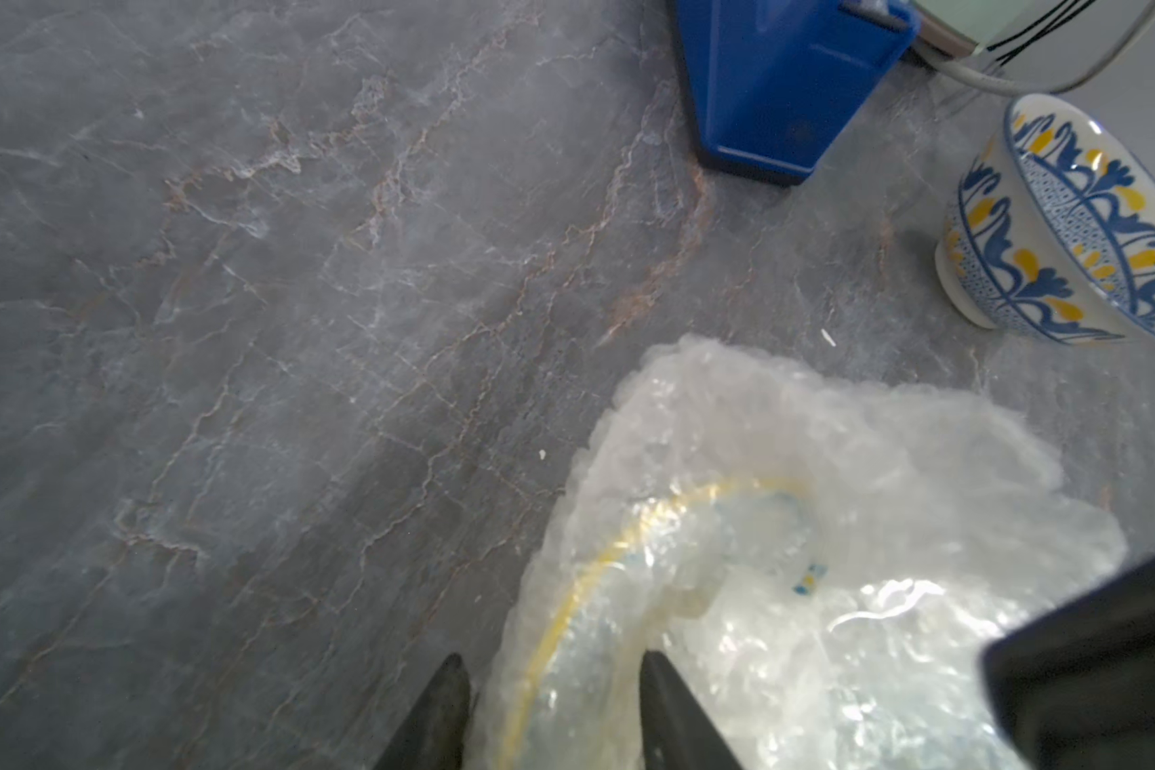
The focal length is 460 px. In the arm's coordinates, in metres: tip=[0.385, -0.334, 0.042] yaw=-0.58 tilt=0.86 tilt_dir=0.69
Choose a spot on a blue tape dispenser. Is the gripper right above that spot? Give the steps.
Blue tape dispenser: pixel (787, 92)
Spot straight below the gripper: (517, 648)
Error right in the picture ≈ 0.092 m
Error up in the picture ≈ 0.180 m
Picture right, in the arm's axes = (cos(yaw), sin(yaw)) = (cos(-0.58), sin(-0.58)) = (0.836, -0.548)
Picture up, in the arm's axes = (-sin(yaw), cos(yaw)) = (0.548, 0.836)
Move = error right × picture right + error up × picture up = 0.092 × (0.836, -0.548) + 0.180 × (0.548, 0.836) = (0.176, 0.100) m
Goal = tip + move = (0.385, -0.334) + (0.176, 0.100) = (0.561, -0.234) m
Length of the move = √(0.176² + 0.100²) = 0.202 m
Lined up (within 0.02 m)? 0.202 ≥ 0.02, so no
